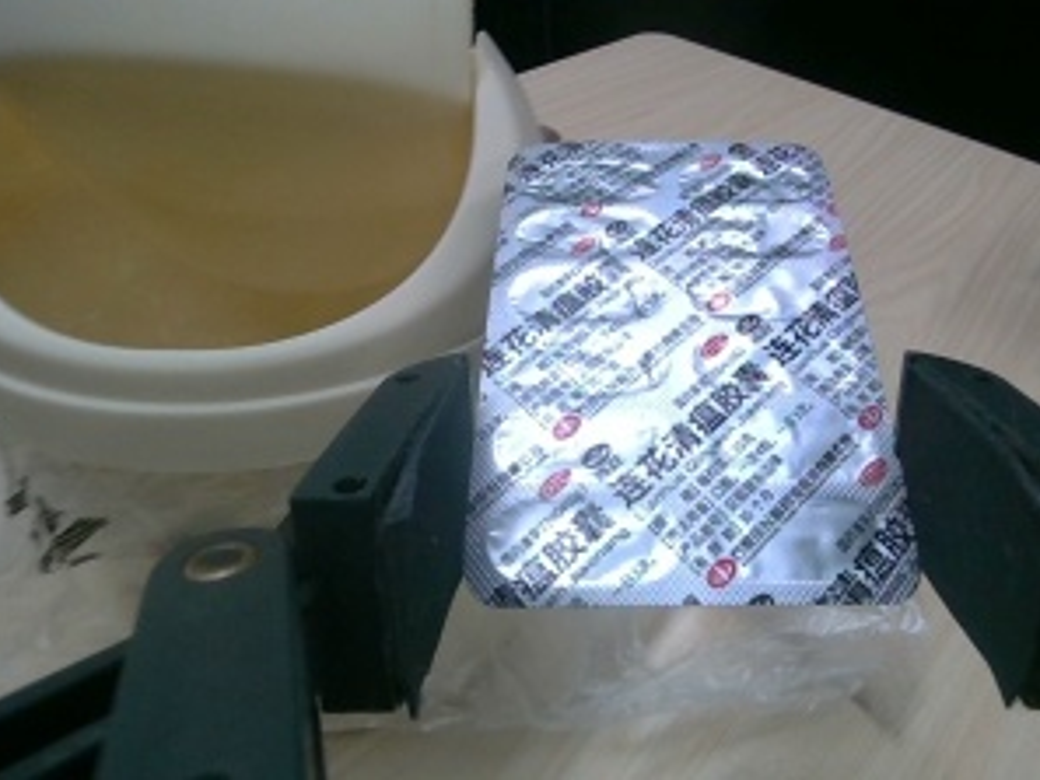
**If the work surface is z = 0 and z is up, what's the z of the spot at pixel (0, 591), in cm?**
8.3 cm

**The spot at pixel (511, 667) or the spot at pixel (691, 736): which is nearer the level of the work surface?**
The spot at pixel (691, 736)

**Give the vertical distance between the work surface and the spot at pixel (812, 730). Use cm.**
0.0 cm

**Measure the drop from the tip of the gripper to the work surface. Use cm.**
15.5 cm

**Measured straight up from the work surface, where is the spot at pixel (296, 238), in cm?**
13.1 cm

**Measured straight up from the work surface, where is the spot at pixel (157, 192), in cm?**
14.6 cm

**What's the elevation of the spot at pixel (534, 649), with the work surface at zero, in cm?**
4.8 cm

